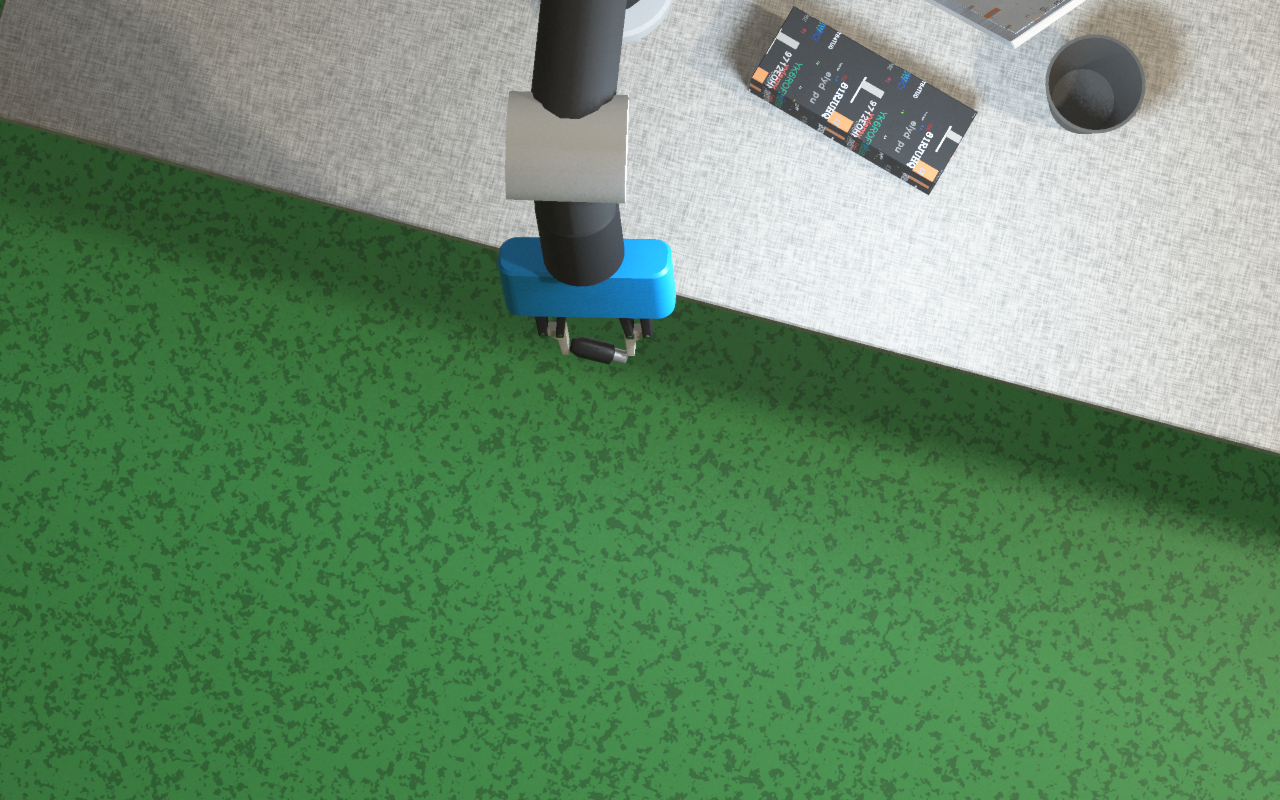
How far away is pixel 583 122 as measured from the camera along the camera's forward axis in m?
2.254

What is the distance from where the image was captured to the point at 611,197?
2278mm

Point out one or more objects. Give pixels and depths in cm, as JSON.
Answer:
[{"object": "box", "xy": [861, 100], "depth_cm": 259.3}]

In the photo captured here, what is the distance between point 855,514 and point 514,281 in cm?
118.3

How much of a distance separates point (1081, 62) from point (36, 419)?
1469mm

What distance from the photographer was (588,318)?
353.7 cm

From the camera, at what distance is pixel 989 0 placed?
2.554 metres

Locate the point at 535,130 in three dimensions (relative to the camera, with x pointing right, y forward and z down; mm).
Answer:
(-80, 2252, -207)

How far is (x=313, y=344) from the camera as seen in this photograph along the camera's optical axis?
353.4 cm

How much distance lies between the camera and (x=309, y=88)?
266.0cm

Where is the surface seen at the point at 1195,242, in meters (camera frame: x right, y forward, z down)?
(0.502, 2.647, -0.142)

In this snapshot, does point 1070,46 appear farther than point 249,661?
No

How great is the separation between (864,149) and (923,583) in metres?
1.005

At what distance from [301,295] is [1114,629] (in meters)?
1.057

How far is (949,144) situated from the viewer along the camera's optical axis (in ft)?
8.496

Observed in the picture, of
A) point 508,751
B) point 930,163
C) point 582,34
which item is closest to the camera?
point 582,34

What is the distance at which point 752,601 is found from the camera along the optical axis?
3506mm

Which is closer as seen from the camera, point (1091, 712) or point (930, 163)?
point (930, 163)
